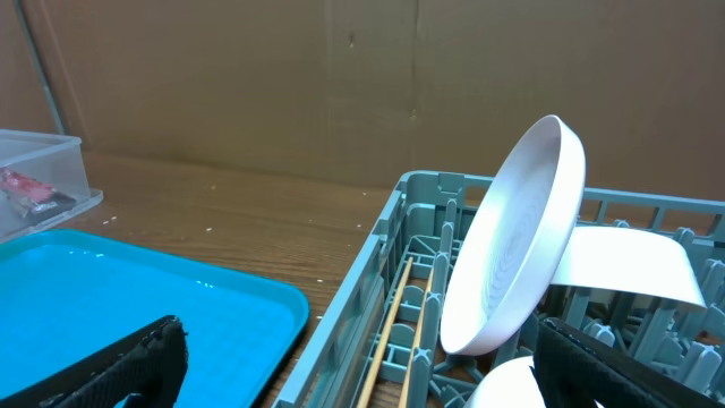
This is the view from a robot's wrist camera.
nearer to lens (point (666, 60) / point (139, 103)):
Point (666, 60).
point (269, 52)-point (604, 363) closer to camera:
Point (604, 363).
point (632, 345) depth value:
0.271 m.
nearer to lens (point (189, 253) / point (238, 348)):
Point (238, 348).
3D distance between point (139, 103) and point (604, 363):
0.895 m.
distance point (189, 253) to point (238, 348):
0.195 m.
